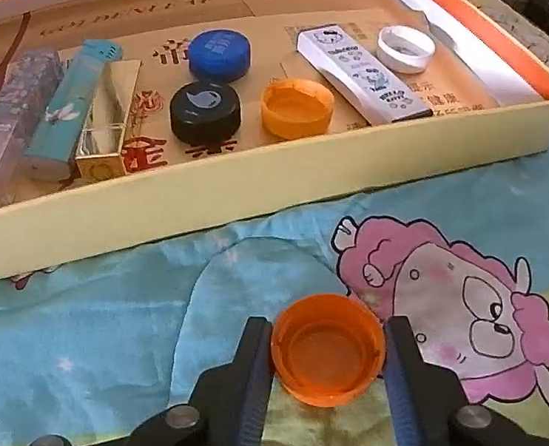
the surface at (112, 195) / the surface at (73, 401) distance	0.062 m
distance camera to the surface at (49, 330)	0.130 m
point-to-point distance the surface at (49, 330)–the surface at (492, 333)	0.142 m
the surface at (428, 194) depth estimate	0.167 m
sensor-to-surface at (492, 333) distance	0.132 m
